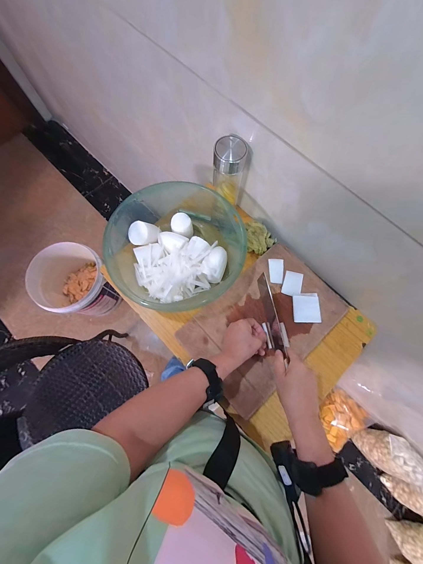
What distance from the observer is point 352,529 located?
10.84 inches

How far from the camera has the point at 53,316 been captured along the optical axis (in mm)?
1267

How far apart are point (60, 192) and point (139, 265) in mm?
1267

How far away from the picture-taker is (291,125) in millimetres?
367

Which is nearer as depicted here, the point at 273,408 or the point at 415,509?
the point at 273,408

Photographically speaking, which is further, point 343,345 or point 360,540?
point 343,345

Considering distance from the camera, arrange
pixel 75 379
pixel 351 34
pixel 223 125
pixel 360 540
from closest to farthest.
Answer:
1. pixel 351 34
2. pixel 360 540
3. pixel 223 125
4. pixel 75 379

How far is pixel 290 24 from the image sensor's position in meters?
0.276

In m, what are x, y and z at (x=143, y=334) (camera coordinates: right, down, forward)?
(-0.368, 0.285, 1.235)

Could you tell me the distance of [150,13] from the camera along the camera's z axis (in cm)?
41.2

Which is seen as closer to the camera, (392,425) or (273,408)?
(273,408)

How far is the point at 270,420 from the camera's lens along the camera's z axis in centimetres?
49.7

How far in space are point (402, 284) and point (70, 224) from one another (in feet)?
5.260

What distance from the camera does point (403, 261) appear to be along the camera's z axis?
15.54 inches

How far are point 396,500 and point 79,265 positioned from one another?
6.117 ft

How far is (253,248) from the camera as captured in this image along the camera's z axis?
575 millimetres

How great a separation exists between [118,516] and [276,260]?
51.4cm

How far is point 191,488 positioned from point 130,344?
1.107m

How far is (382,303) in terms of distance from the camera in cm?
49.0

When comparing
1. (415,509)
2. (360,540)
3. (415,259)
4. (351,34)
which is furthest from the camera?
(415,509)

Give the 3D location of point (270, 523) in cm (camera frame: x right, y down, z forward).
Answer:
(7.1, 29.0, 27.3)

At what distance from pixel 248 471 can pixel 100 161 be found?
1663 mm

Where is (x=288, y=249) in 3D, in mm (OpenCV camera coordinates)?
(199, -84, 589)
